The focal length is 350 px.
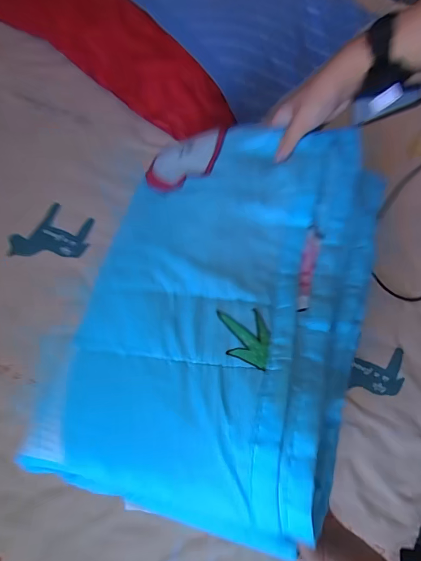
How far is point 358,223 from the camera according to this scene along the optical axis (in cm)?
44.4

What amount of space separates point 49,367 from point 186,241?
208mm

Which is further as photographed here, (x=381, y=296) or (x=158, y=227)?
(x=381, y=296)

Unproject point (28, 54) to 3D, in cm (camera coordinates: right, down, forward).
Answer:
(-40.0, -49.1, 92.1)

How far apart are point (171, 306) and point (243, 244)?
112 millimetres

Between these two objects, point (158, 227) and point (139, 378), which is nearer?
point (139, 378)

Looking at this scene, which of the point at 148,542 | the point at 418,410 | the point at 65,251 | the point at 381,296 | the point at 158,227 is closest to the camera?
the point at 158,227

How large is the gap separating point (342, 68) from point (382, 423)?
0.510 m

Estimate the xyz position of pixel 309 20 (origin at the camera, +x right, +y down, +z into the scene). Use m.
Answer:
(0.207, -0.521, 0.809)

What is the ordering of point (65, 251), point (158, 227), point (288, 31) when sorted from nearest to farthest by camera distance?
point (158, 227), point (65, 251), point (288, 31)

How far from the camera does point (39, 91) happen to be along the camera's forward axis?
0.876 m

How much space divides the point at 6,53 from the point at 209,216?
786 mm

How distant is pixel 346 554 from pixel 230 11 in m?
0.904

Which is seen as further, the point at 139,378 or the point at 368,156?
the point at 368,156

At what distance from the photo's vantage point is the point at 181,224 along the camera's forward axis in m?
0.445

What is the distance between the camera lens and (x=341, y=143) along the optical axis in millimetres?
486

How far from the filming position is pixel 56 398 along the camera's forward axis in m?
0.373

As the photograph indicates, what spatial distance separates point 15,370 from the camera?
63.6cm

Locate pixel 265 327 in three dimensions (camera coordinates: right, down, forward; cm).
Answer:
(5.6, 5.0, 35.1)

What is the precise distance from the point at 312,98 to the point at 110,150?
0.479 metres

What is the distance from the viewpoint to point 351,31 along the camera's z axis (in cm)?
83.0

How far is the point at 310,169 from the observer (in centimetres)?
46.8

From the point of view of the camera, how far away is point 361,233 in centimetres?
44.2
